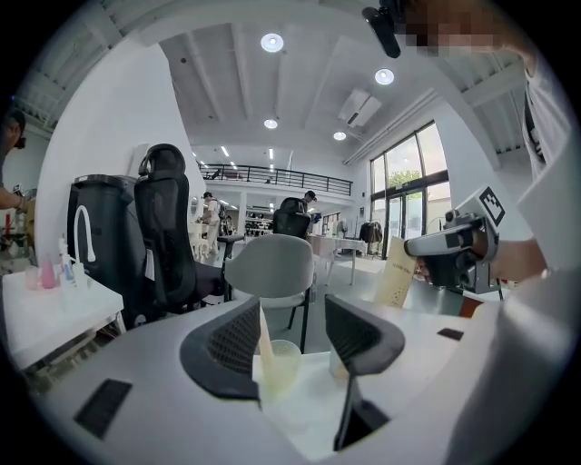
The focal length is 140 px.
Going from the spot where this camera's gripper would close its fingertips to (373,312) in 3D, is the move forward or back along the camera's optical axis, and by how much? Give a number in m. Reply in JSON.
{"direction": "back", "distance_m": 0.056}

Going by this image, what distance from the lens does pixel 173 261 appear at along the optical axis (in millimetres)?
544

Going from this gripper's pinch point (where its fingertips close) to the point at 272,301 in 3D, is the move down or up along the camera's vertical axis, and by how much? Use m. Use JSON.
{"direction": "down", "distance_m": 0.270}

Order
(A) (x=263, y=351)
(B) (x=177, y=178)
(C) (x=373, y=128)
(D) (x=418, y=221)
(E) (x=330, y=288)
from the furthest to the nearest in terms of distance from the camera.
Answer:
(C) (x=373, y=128) → (D) (x=418, y=221) → (E) (x=330, y=288) → (B) (x=177, y=178) → (A) (x=263, y=351)

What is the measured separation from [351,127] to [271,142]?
10.250ft

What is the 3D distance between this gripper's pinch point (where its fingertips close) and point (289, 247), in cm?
38.3

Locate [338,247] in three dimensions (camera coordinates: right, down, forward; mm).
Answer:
(688, 236, 1895)

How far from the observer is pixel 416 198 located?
3236mm

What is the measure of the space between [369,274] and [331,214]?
14.763 ft

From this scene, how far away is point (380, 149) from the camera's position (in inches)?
166.57

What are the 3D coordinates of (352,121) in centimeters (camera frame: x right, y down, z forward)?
(197.8, -347.0, 343.4)

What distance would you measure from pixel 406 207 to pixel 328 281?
3773 mm

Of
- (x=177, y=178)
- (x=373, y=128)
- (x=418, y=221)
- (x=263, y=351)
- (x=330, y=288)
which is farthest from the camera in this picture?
(x=373, y=128)

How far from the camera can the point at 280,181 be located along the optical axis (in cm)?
554.8

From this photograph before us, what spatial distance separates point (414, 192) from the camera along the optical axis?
10.676 feet

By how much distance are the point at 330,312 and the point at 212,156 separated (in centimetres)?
731.5

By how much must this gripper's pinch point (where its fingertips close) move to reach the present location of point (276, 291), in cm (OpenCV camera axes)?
(-6.3, 19.4, 41.9)

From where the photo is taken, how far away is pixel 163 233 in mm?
504

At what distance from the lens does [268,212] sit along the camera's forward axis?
5599 millimetres

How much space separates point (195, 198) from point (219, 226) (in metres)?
1.085

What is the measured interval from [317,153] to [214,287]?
19.875 feet

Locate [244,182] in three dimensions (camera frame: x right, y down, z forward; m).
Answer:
(-1.801, -1.948, 5.151)

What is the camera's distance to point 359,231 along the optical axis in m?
5.347

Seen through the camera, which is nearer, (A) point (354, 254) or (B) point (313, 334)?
(B) point (313, 334)

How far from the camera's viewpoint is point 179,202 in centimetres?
46.9

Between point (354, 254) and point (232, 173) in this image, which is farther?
point (232, 173)

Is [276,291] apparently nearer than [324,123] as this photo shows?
Yes
